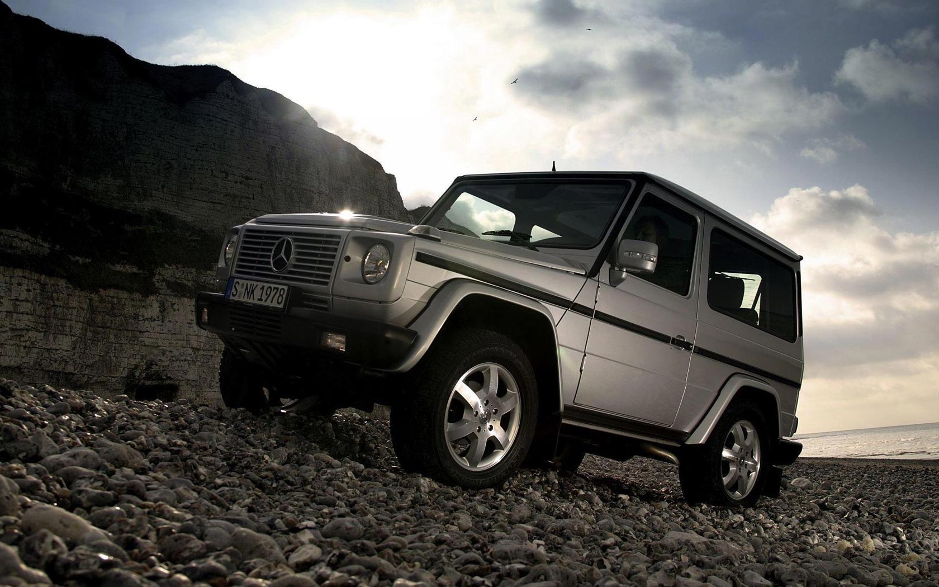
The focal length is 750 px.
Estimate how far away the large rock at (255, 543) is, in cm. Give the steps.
Opposite edges: (231, 538), (284, 556)
Physical size ≈ 18.6 cm
Size in pixels = sqrt((284 - 231)^2 + (556 - 538)^2) = 56 px
Distance = focal length * physical size / size in pixels = 750 * 18.6 / 56 = 249.1 cm
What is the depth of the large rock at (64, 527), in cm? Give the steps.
Opposite edges: (21, 516), (107, 536)
Physical size ≈ 27.0 cm
Size in pixels = sqrt((107 - 21)^2 + (536 - 516)^2) = 88 px
Distance = focal length * physical size / size in pixels = 750 * 27.0 / 88 = 230.1 cm
